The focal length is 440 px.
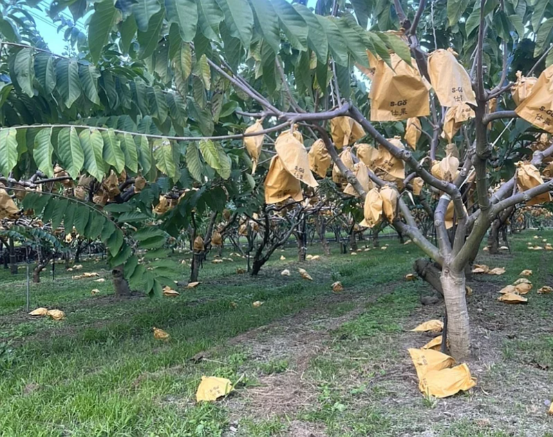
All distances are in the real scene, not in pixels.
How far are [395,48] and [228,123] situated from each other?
1.68 metres

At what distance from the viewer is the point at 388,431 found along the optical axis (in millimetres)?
2334

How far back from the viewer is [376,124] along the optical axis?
5273mm

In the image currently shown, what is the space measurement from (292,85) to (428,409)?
3894 mm

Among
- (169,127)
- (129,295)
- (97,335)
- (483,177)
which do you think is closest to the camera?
(483,177)

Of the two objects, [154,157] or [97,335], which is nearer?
[154,157]

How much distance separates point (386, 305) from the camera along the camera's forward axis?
5602 millimetres

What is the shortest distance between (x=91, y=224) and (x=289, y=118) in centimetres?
192

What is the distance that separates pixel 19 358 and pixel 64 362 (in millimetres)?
451

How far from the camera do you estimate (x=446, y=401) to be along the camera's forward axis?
8.73 feet

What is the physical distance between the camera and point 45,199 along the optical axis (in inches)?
137

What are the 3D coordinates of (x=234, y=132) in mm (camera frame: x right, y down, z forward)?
(-388, -802, 4094)

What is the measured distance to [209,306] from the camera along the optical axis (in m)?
6.20

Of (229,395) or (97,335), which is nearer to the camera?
(229,395)

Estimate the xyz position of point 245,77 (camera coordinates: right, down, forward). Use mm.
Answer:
(-336, -1539, 4812)

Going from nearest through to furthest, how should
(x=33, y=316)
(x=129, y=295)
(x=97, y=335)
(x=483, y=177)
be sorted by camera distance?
(x=483, y=177), (x=97, y=335), (x=33, y=316), (x=129, y=295)

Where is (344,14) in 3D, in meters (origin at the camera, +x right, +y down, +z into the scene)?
(0.44, -1.32, 2.84)

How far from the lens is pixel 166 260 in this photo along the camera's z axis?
3.73 meters

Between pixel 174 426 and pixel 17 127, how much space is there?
176 centimetres

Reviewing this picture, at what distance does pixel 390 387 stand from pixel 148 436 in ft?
5.03

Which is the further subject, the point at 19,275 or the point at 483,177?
the point at 19,275

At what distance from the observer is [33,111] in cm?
315

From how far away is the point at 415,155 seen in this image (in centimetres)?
489
